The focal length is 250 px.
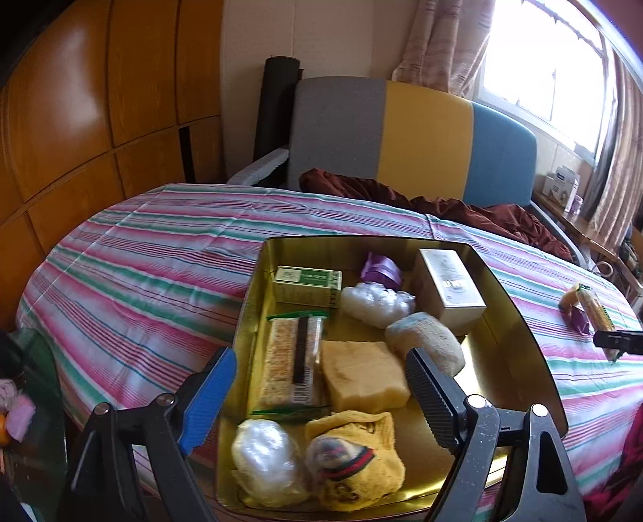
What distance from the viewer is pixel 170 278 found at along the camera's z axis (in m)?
0.299

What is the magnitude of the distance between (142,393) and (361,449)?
7.87 inches

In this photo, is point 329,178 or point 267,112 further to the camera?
point 267,112

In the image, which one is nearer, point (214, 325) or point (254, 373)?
point (254, 373)

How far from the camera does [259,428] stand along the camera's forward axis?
0.135m

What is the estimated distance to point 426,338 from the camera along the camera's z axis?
0.616ft

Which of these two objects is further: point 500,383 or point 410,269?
point 410,269

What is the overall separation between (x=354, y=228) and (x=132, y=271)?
0.370m

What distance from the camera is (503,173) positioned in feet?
2.490

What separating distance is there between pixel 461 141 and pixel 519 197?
37.4 centimetres

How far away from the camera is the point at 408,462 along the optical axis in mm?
146

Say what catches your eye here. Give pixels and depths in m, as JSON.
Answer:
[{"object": "grey sock", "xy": [425, 339], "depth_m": 0.186}, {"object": "green box", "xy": [307, 281], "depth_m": 0.258}, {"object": "white box", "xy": [449, 289], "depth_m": 0.223}, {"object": "sponge", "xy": [361, 375], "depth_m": 0.166}, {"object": "yellow sock", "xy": [354, 458], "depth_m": 0.108}, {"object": "tray", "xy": [518, 321], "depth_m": 0.196}]

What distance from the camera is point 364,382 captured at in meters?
0.161

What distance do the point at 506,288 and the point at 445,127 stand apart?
2.571 feet

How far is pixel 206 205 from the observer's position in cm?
46.9

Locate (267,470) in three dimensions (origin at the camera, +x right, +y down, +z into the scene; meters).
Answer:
(-0.031, 0.114, 0.114)

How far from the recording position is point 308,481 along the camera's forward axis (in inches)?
4.74

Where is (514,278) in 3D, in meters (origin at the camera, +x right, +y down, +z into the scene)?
(0.340, -0.003, 0.332)
